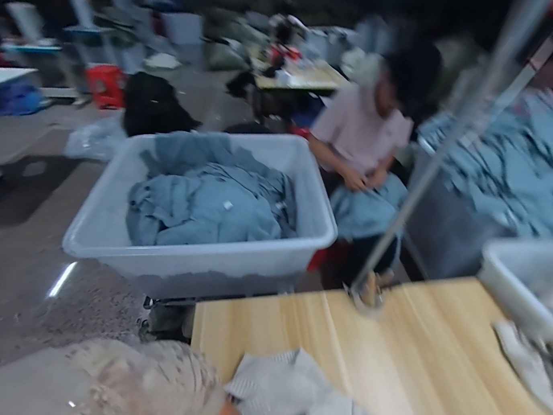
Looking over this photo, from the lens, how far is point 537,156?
0.951 meters

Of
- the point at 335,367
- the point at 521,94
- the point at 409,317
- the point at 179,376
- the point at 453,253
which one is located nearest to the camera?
the point at 179,376

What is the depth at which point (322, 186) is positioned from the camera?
3.526 feet

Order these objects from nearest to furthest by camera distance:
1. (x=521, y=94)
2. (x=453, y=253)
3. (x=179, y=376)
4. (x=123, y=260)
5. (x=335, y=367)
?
(x=179, y=376), (x=335, y=367), (x=123, y=260), (x=521, y=94), (x=453, y=253)

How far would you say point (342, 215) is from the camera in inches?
48.24

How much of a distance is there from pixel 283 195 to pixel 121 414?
1247mm

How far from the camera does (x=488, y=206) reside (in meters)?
1.010

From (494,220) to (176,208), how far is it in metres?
1.387

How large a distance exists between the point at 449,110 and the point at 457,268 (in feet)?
2.820

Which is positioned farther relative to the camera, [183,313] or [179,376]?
[183,313]

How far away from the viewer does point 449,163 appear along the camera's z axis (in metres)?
1.205

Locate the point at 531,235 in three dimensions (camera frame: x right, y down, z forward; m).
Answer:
(0.976, 0.107, 0.900)

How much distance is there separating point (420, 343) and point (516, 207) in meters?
0.711

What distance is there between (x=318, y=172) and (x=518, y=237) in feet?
2.703

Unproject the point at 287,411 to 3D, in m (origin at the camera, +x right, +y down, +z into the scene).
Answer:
(0.022, 0.413, 0.474)

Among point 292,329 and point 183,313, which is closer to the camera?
point 292,329

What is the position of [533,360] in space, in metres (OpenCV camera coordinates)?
(0.679, 0.402, 0.619)

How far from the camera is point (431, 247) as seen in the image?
4.587 ft

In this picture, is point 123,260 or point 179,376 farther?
point 123,260

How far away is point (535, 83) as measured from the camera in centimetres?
108.3

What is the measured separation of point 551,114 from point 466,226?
0.551 metres

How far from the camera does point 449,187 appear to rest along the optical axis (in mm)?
1163

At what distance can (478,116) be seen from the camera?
1.120m
